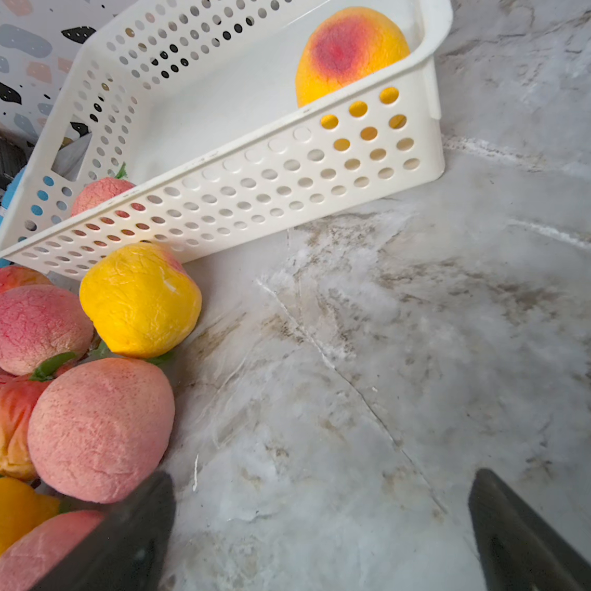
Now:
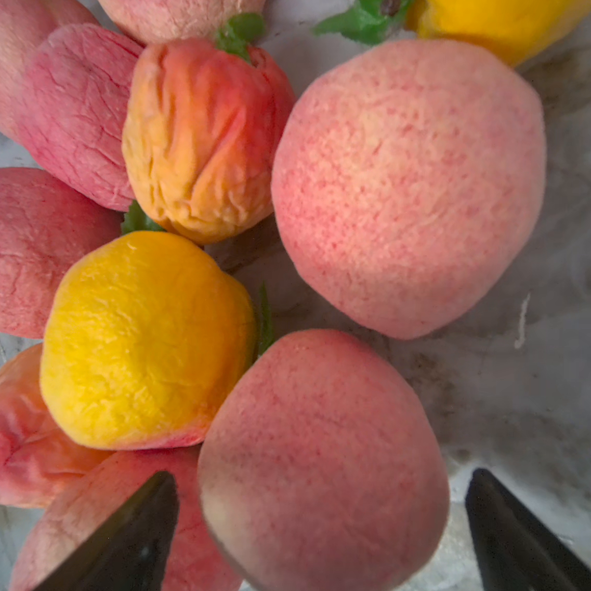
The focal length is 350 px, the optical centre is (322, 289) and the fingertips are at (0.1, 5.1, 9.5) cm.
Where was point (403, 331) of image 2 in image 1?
[109, 498]
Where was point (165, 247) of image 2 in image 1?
out of view
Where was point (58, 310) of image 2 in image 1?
out of view
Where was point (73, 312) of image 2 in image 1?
out of view
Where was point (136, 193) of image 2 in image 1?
out of view
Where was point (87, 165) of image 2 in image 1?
out of view
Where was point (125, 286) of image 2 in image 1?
out of view
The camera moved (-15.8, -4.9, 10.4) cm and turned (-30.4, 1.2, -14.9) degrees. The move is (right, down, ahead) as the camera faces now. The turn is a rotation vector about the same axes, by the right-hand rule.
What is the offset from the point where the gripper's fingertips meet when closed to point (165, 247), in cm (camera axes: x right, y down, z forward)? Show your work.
Match in image 1: out of view, so can't triangulate
Depth by eye ≈ 11.3 cm
Right of the camera = (x − centre x) × depth / focal length = (165 − 322) × 11.3 / 350 = -5.1 cm
Down from the camera = (y − centre y) × depth / focal length = (247 − 289) × 11.3 / 350 = -1.4 cm
Offset = (right, down, depth) − fingertips = (-5.1, -1.4, 11.3) − (0.1, 5.1, 9.5) = (-5.2, -6.5, 1.8) cm
Between the fingers? no
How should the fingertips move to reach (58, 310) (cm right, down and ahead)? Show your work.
Match in image 1: out of view, so can't triangulate
Depth by eye ≈ 10.4 cm
Right of the camera = (x − centre x) × depth / focal length = (58 − 322) × 10.4 / 350 = -7.8 cm
Down from the camera = (y − centre y) × depth / focal length = (310 − 289) × 10.4 / 350 = 0.6 cm
Offset = (right, down, depth) − fingertips = (-7.8, 0.6, 10.4) − (0.1, 5.1, 9.5) = (-7.9, -4.5, 0.9) cm
Between the fingers? no
